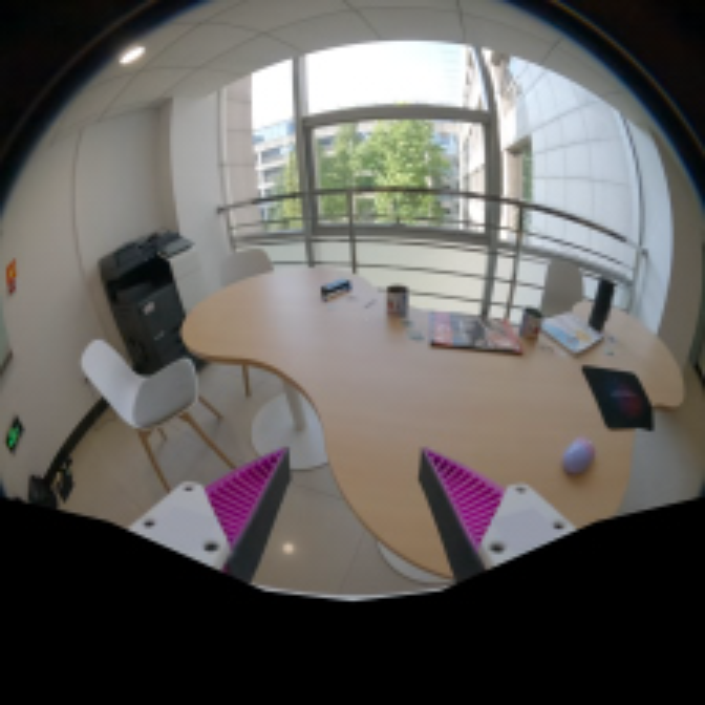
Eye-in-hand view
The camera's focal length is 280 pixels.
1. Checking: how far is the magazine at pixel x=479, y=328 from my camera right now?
About 0.77m.
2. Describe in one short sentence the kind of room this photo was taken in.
It is a bright office or meeting room with a large window.
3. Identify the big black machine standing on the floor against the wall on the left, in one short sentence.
It is an office printer or copier.
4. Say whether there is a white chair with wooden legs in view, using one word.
Yes
